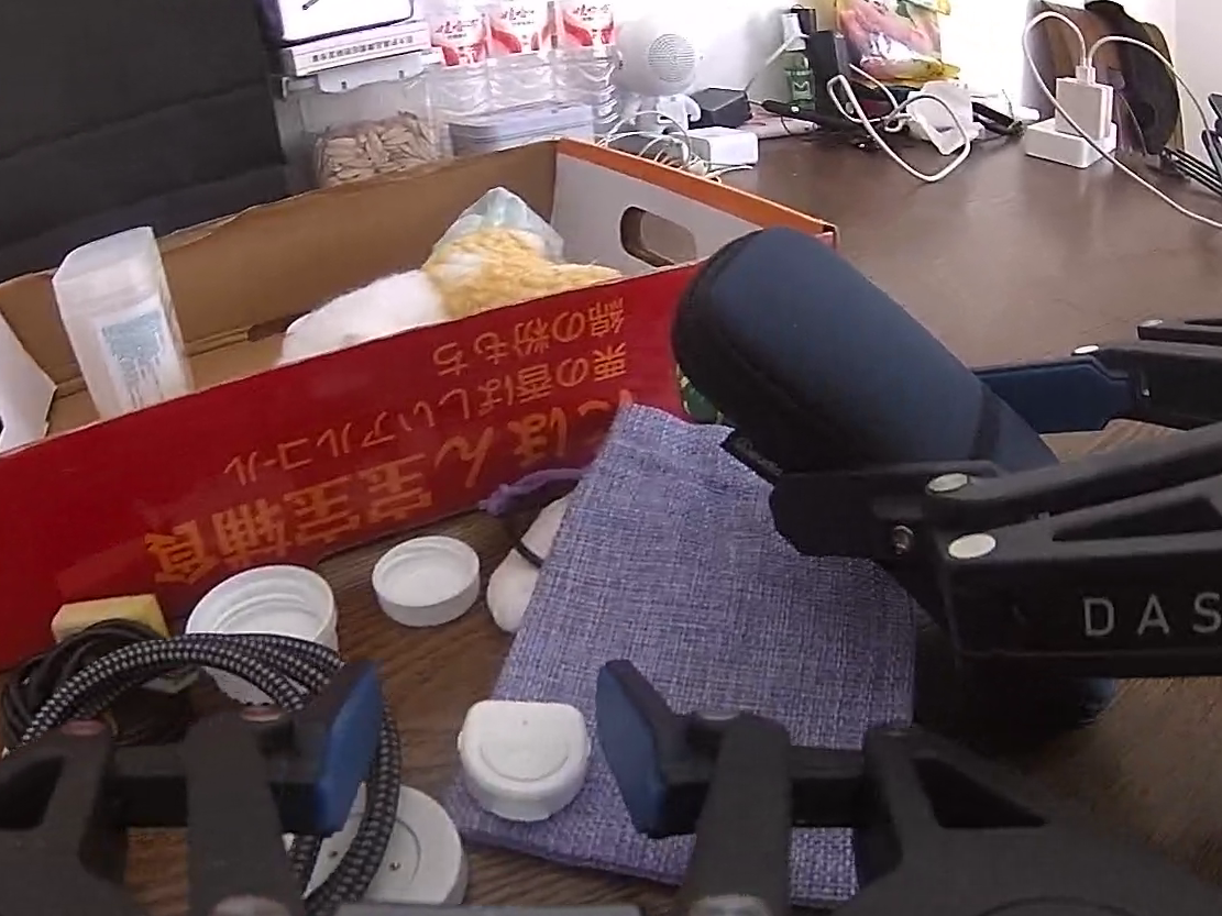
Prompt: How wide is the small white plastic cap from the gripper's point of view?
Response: 1.1 in

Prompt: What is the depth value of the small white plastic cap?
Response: 6.5 in

